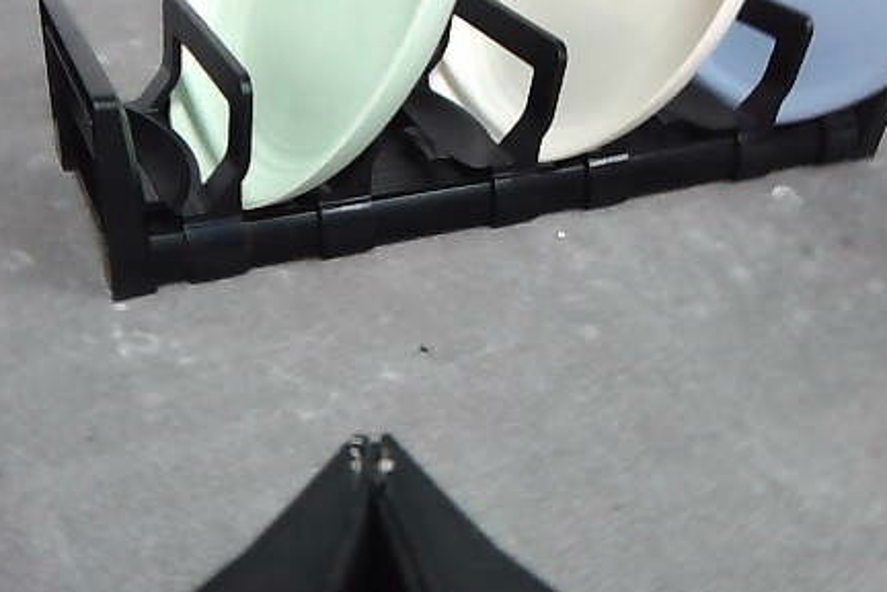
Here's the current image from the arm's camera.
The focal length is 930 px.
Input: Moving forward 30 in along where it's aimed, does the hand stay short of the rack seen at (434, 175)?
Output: nope
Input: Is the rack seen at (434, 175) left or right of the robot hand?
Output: Pretty sure it's right.
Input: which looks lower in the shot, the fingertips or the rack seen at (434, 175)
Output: The fingertips are lower in the shot.
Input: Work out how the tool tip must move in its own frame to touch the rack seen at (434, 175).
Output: Move the gripper 1.1 in to the right, 1.2 in down and 11.5 in forward.
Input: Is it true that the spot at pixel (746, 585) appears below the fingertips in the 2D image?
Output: Yep.
